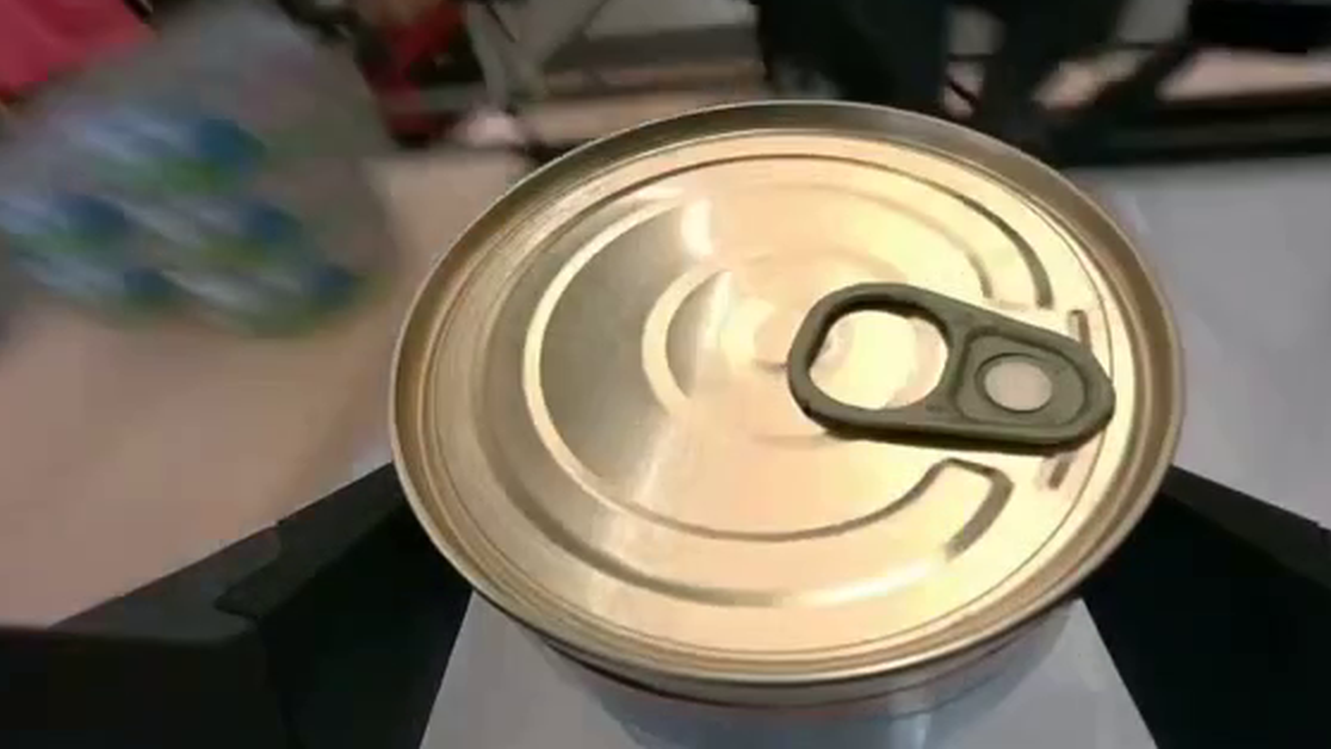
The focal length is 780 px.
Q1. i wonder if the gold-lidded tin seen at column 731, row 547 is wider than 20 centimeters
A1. No.

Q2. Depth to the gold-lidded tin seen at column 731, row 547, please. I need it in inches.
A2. 2.9 inches.

